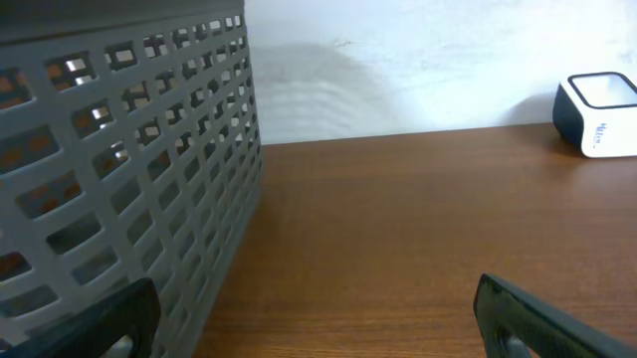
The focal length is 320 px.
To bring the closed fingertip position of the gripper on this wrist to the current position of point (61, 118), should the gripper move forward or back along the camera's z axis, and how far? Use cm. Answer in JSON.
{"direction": "forward", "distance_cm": 4.2}

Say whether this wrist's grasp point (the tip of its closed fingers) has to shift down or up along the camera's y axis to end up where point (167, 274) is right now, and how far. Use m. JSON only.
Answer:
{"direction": "down", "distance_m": 0.031}

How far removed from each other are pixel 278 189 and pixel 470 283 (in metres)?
0.295

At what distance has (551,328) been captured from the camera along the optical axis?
0.066m

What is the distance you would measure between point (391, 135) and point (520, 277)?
14.60 inches

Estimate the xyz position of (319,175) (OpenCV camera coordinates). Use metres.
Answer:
(0.001, -0.007, 0.516)

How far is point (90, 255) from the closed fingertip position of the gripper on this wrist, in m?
0.128

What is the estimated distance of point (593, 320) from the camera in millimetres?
251

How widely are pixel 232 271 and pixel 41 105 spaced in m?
0.259

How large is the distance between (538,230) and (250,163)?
33.7cm

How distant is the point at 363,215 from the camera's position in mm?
411

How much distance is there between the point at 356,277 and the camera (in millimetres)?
321

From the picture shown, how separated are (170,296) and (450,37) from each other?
21.57 inches

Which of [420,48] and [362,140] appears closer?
[420,48]

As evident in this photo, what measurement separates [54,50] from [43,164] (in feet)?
0.158

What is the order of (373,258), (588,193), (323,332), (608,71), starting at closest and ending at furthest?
1. (323,332)
2. (373,258)
3. (588,193)
4. (608,71)

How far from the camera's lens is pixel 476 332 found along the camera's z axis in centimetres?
25.6

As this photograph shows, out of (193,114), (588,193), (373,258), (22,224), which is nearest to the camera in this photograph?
(22,224)

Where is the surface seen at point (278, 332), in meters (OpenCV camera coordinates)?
(-0.036, 0.133, 0.279)

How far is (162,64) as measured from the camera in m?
0.210

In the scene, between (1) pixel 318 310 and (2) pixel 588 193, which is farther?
(2) pixel 588 193

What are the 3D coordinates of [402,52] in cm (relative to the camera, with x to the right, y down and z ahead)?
(14.3, -22.0, 55.6)

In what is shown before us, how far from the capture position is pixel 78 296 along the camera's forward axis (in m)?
0.153

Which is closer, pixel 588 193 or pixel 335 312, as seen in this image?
pixel 335 312

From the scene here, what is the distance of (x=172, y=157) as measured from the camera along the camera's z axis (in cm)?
22.2

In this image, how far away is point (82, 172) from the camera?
148 mm

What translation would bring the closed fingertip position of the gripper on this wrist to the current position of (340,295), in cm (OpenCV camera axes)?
(2.1, 7.6, 21.0)
